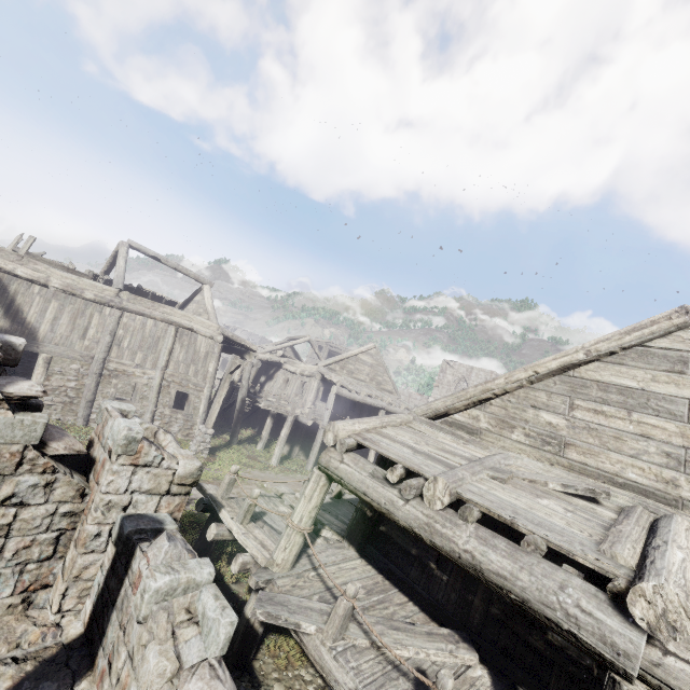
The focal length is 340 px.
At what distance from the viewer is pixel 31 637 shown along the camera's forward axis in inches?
178

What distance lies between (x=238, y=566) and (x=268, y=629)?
2139 millimetres

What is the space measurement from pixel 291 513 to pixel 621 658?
15.6ft

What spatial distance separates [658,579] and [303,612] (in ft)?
14.3

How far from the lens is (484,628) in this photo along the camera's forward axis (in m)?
5.55

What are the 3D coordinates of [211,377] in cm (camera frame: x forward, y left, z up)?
(1778, 686, -169)

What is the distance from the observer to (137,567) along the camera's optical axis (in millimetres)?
4434

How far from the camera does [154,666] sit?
139 inches

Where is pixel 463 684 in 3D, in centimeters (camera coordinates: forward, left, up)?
(477, -163, -469)

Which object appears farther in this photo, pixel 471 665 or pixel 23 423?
pixel 471 665

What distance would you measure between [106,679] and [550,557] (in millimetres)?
9494

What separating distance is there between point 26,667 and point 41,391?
130 inches

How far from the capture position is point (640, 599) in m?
3.04

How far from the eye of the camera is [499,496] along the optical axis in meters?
4.66

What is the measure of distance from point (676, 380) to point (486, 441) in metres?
3.09

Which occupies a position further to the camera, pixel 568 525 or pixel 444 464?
pixel 444 464

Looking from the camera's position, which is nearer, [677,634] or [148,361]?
[677,634]

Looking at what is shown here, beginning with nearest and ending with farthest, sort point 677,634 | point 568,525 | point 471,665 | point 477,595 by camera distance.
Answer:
point 677,634 < point 568,525 < point 471,665 < point 477,595

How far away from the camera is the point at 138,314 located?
15.5m

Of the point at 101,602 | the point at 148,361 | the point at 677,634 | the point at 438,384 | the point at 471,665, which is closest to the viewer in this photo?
the point at 677,634

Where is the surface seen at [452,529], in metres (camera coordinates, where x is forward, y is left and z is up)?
(4.39, -1.36, -2.35)

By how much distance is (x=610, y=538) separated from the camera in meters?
3.87

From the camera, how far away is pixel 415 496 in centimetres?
489
